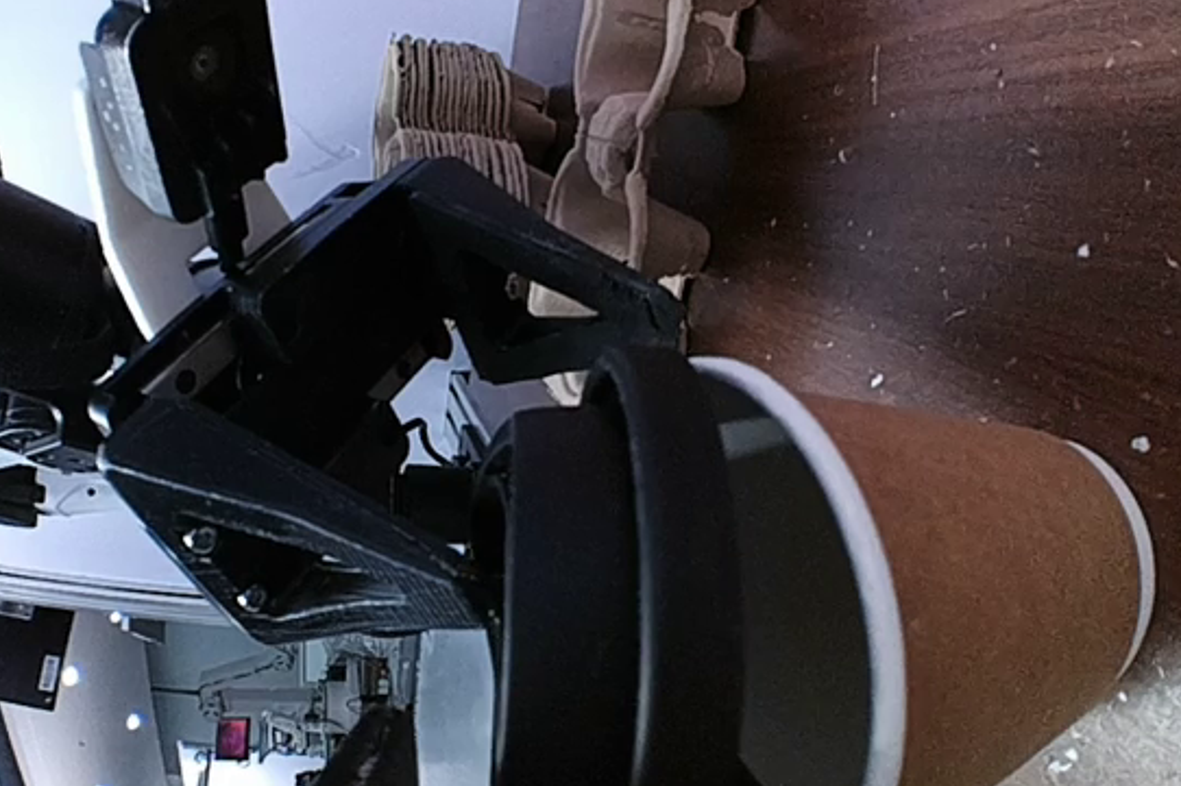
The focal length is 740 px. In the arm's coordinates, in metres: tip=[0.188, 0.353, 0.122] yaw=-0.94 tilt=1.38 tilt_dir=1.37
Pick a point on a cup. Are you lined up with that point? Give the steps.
Cup: pixel (948, 575)
Going straight down, the gripper lands at: (1048, 647)
Error right in the picture ≈ 0.040 m (as if seen from straight overhead; perspective puts the point's pixel left of the landing spot)
Error up in the picture ≈ 0.016 m
Picture right, in the arm's axes = (cos(yaw), sin(yaw)) = (cos(-0.94), sin(-0.94)) = (0.590, -0.808)
Picture up, in the arm's axes = (-sin(yaw), cos(yaw)) = (0.808, 0.590)
Move = error right * picture right + error up * picture up = 0.040 * (0.590, -0.808) + 0.016 * (0.808, 0.590) = (0.037, -0.023) m
Target = tip + move = (0.188, 0.353) + (0.037, -0.023) = (0.225, 0.330) m
Length of the move = sqrt(0.037^2 + (-0.023)^2) = 0.044 m
Lined up (within 0.02 m)? 0.044 >= 0.02, so no
